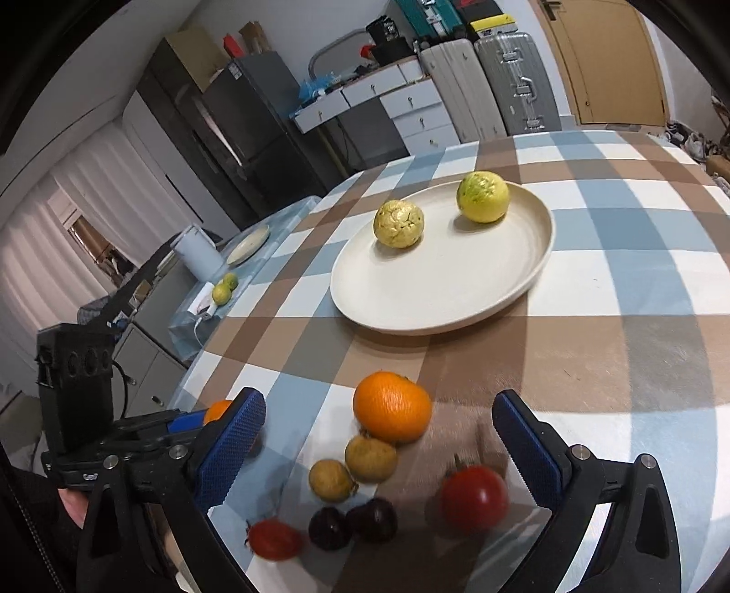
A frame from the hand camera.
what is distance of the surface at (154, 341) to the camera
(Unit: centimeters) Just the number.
96.2
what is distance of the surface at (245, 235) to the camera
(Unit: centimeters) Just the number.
114.4
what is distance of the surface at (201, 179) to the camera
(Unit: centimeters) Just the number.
223.6
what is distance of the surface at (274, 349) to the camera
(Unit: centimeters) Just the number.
26.9
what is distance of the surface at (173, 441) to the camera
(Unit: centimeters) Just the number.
12.8
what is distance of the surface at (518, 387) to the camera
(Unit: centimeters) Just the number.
13.7
